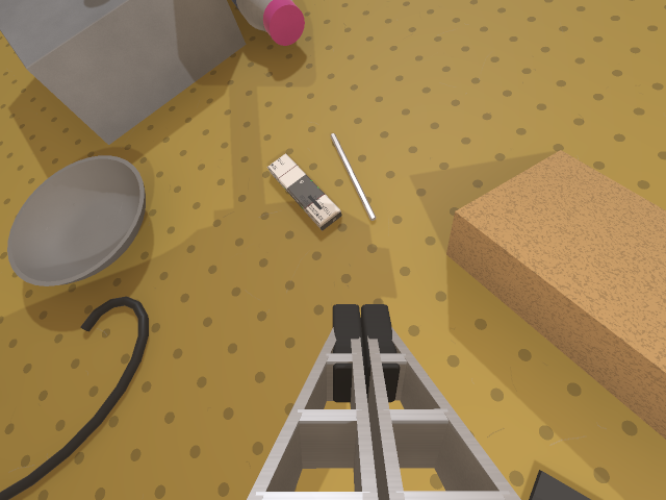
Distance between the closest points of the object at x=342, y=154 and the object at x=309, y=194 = 1.5 centimetres
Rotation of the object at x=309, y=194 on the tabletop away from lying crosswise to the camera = 53°
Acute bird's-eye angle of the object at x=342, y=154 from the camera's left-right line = 70°
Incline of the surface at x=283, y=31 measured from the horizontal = 90°
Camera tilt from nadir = 27°
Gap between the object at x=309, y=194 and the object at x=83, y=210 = 8.1 centimetres
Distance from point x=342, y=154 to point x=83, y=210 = 19.5 centimetres
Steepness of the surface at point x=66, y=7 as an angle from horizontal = 0°
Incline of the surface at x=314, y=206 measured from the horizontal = 0°
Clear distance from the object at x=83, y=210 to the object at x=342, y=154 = 13.0 centimetres
